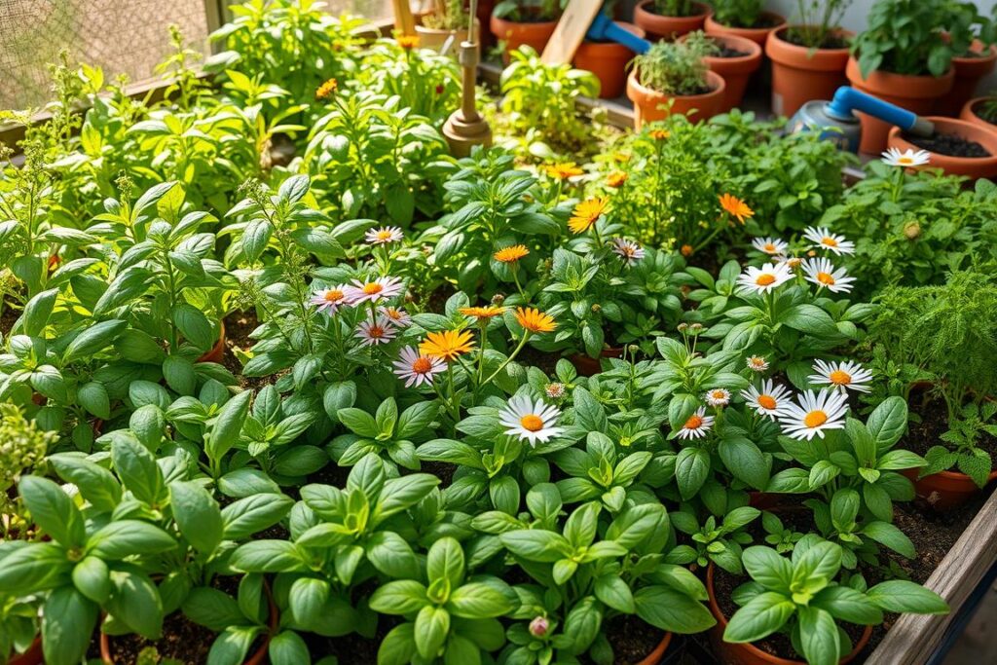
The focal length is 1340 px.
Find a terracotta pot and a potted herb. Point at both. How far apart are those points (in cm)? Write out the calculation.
Terracotta pot: at (898, 94), depth ≈ 215.5 cm
Potted herb: at (674, 82), depth ≈ 221.8 cm
Difference across the image ≈ 35.2 cm
Depth difference = 221.8 - 215.5 = 6.3 cm
Total distance = √(difference across the image² + depth difference²) = √(35.2² + 6.3²) = 35.8 cm
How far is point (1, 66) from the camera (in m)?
1.950
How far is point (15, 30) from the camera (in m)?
1.943
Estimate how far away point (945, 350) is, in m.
1.589
